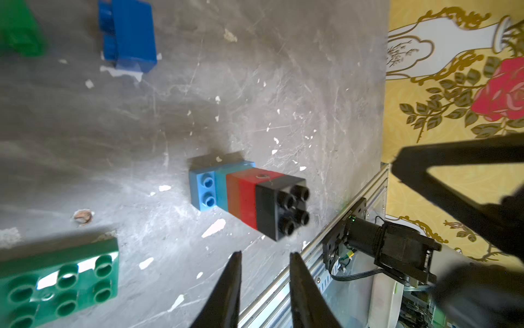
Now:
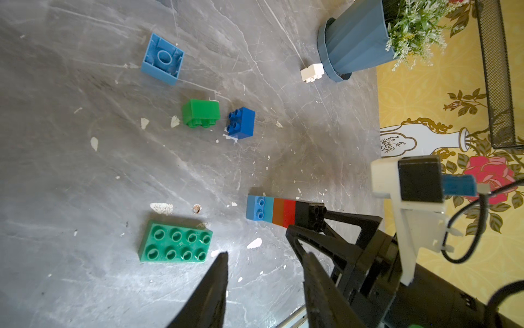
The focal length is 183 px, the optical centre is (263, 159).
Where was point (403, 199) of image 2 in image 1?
moved
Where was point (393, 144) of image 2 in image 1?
[402, 53]
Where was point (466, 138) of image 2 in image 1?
[504, 33]
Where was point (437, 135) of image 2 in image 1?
[465, 32]
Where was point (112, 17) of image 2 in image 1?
out of view
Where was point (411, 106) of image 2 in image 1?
out of view
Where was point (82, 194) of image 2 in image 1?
out of view
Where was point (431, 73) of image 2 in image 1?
out of view
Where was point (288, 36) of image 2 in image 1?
out of view
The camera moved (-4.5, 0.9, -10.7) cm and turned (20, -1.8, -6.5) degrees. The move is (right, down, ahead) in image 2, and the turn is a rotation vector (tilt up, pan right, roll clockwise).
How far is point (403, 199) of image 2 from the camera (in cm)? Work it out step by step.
Same point in image 1: it moved, so can't triangulate
Depth ≈ 12.9 cm
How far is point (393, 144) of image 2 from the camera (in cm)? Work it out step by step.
Same point in image 1: (402, 53)
Lens distortion: small, but non-square pixels can throw off triangulation
Depth ≈ 66.5 cm
